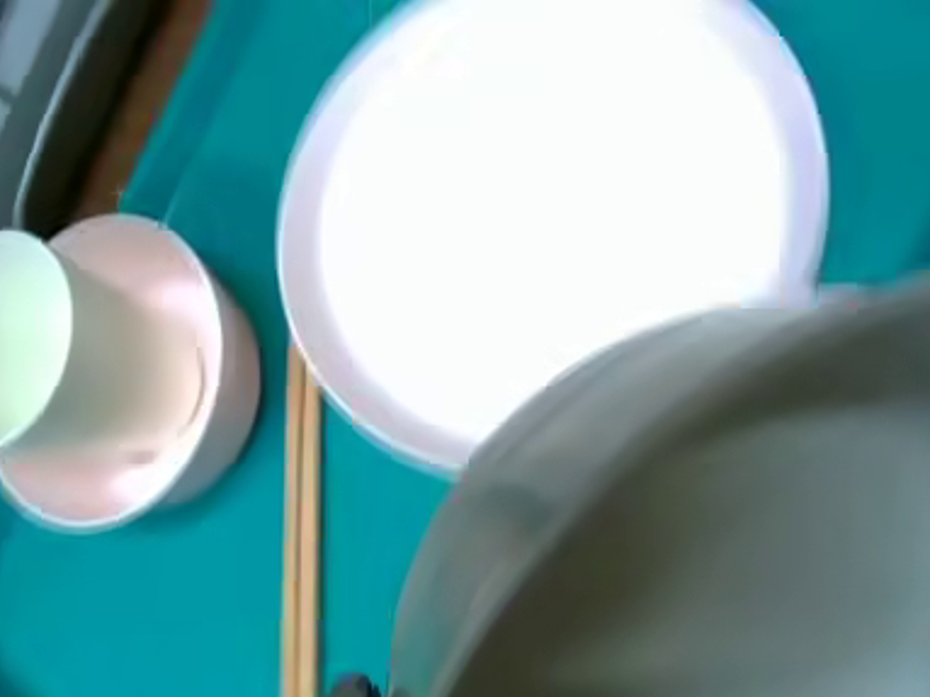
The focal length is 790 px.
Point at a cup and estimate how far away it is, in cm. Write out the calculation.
Pixel: (54, 365)
Edge pixels: (51, 252), (56, 451)
Span in the image = √((56 - 51)² + (451 - 252)²) = 199 px
Physical span ≈ 6.7 cm
Distance = focal length · physical span / span in the image = 790 · 6.7 / 199 = 26.6 cm
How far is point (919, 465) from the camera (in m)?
0.114
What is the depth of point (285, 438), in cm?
31.1
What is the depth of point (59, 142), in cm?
35.6
